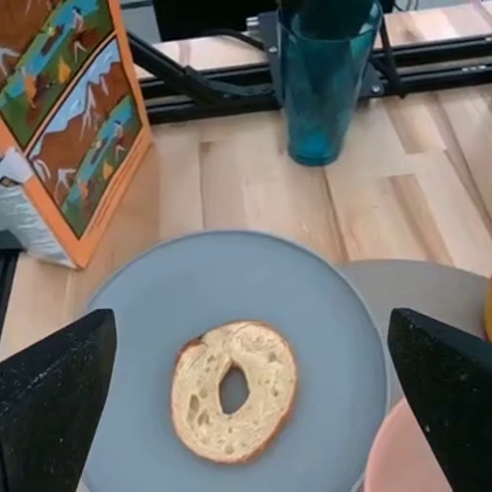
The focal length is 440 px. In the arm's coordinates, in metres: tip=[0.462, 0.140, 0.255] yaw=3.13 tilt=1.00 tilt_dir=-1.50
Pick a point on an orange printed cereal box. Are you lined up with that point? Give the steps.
Orange printed cereal box: pixel (41, 123)
Going straight down, the gripper lands at: (273, 488)
Offset right in the picture ≈ -0.162 m
Offset up in the picture ≈ 0.236 m
Picture right, in the arm's axes = (cos(yaw), sin(yaw)) = (cos(3.13), sin(3.13)) = (-1.000, 0.012)
Picture up, in the arm's axes = (-sin(yaw), cos(yaw)) = (-0.012, -1.000)
Move = offset right × picture right + offset up × picture up = -0.162 × (-1.000, 0.012) + 0.236 × (-0.012, -1.000) = (0.159, -0.238) m
Goal = tip + move = (0.462, 0.140) + (0.159, -0.238) = (0.621, -0.098) m
Distance to move = √(0.159² + (-0.238)²) = 0.286 m
Lined up (within 0.02 m)? 0.286 ≥ 0.02, so no
